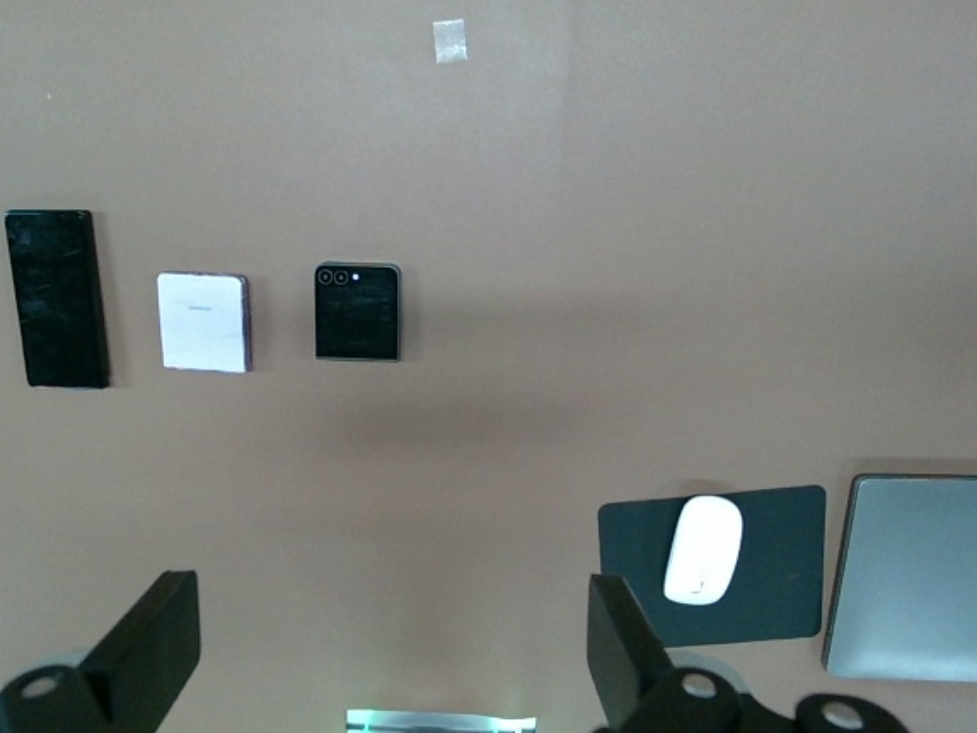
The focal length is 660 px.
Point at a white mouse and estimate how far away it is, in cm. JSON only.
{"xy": [706, 551], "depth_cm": 60.6}
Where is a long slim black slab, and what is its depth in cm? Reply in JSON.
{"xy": [57, 299], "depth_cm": 57.1}
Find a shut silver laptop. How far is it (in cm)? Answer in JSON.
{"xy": [909, 580], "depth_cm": 60.9}
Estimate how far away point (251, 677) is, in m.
0.682
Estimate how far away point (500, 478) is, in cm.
60.9
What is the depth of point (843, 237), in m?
0.540
